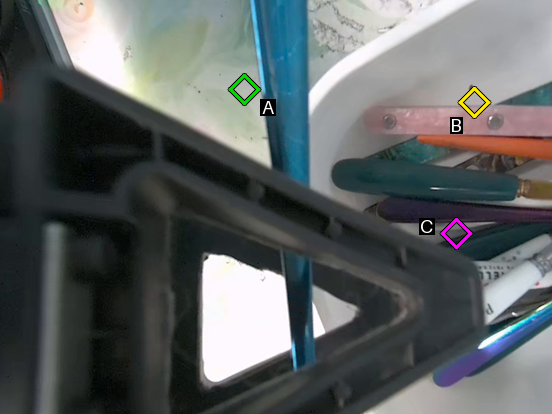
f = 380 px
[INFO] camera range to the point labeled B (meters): 0.186
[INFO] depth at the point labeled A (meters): 0.230
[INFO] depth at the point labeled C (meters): 0.189
